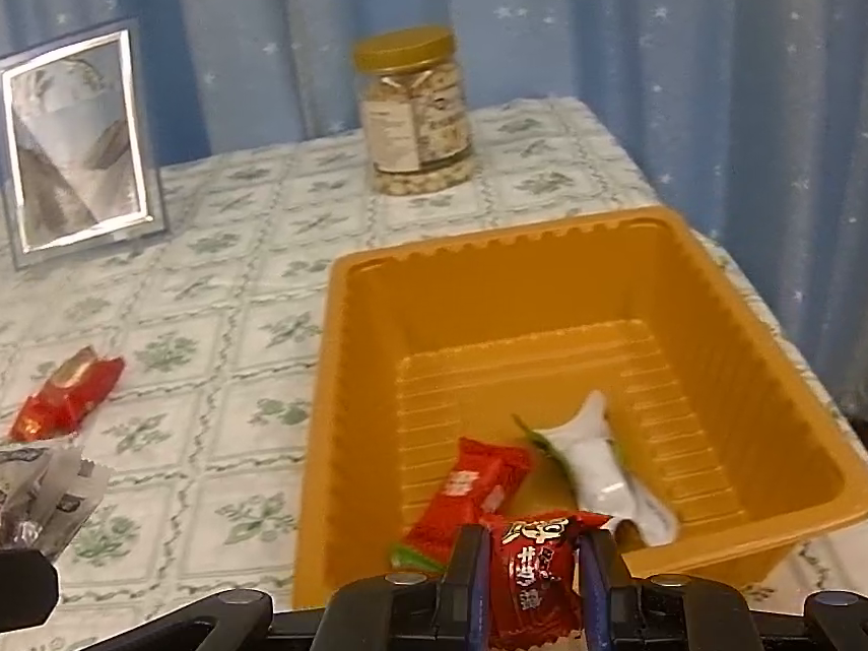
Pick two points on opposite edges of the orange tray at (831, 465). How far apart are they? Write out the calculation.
Physical span ≈ 22.3 cm
Edge pixels: (312, 413), (822, 392)
Apparent span = √((822 - 312)² + (413 - 392)²) = 510 px
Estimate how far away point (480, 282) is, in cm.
45.7
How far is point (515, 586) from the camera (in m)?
0.128
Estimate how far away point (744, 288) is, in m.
0.499
